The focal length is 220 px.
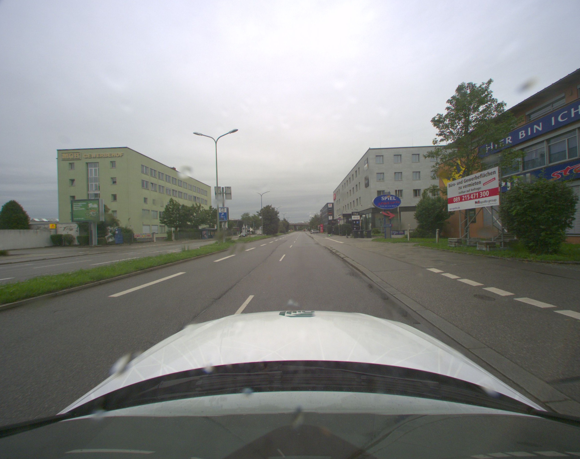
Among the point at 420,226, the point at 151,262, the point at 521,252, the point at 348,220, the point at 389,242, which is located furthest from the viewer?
the point at 348,220

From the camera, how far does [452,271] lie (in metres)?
6.46

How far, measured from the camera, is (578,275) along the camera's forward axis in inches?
201

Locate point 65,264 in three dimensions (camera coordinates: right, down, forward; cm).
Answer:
(-1288, 200, 1223)

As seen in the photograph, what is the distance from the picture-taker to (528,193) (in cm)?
733

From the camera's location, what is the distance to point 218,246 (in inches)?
680

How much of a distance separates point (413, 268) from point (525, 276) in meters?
2.60

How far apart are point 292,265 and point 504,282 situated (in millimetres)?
6518

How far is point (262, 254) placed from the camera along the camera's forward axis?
1448 cm

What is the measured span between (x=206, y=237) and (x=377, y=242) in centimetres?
4484

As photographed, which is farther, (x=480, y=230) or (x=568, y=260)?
(x=480, y=230)

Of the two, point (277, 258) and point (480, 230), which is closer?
point (277, 258)

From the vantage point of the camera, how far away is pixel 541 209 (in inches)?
282

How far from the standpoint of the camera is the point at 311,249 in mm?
16953

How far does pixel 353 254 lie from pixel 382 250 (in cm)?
221

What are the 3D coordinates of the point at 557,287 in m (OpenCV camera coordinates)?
(5.40, 1.20, 4.45)

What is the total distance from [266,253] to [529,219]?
12719mm

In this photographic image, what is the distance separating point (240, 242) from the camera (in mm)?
25904

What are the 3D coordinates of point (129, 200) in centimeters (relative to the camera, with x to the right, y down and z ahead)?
(-3341, -547, 4417)

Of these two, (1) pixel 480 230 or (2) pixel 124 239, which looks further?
(2) pixel 124 239

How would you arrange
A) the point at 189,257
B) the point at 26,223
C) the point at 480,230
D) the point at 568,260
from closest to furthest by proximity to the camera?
the point at 568,260 → the point at 189,257 → the point at 480,230 → the point at 26,223

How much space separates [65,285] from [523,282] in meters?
11.3

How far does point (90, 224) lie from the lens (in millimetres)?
27110
